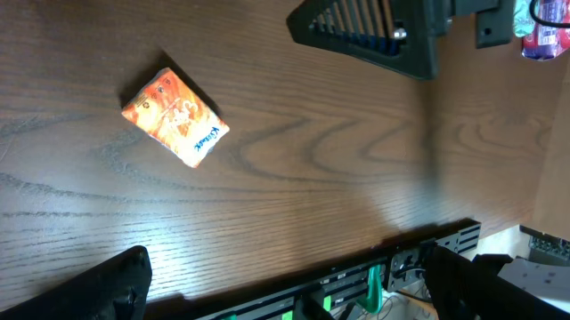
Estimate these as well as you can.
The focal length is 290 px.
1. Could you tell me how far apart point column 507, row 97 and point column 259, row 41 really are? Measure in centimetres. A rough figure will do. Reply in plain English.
I'd say 58 cm.
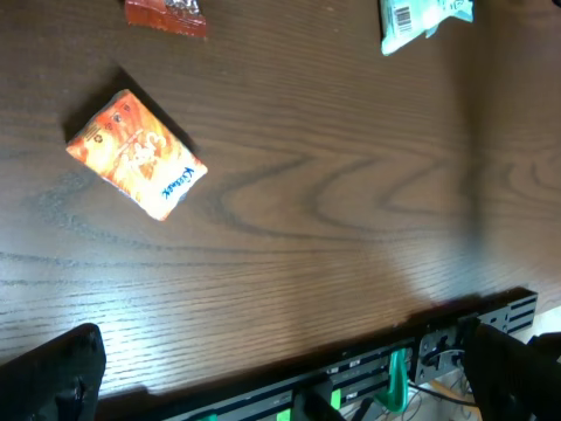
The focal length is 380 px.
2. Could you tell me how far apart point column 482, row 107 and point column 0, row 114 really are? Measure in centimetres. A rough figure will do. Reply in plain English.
I'd say 49 cm.
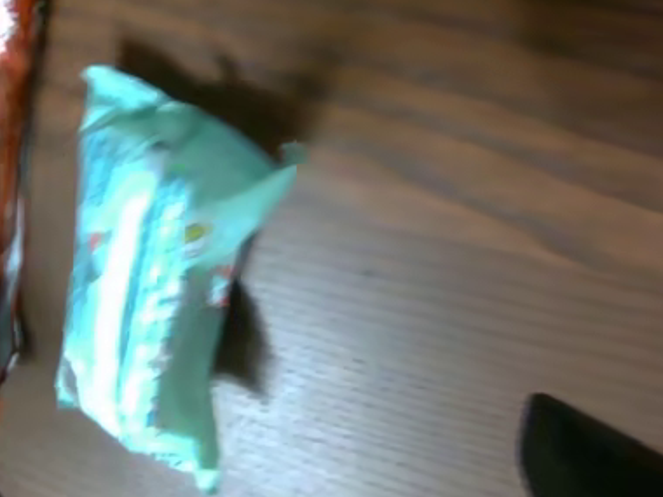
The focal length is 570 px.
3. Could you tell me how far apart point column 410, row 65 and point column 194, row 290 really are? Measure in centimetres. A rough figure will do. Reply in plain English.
I'd say 9 cm.
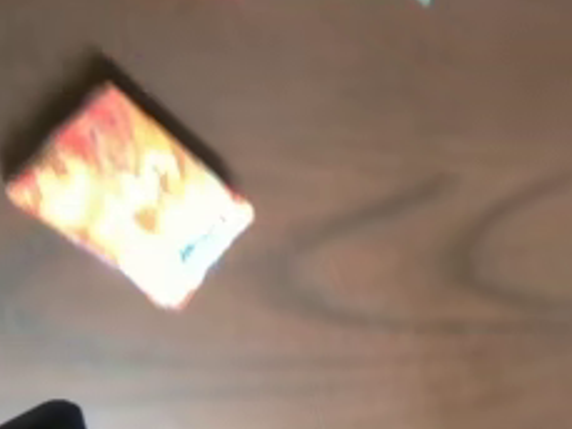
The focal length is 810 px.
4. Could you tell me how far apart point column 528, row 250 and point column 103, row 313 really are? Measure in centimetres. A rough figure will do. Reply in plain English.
I'd say 21 cm.
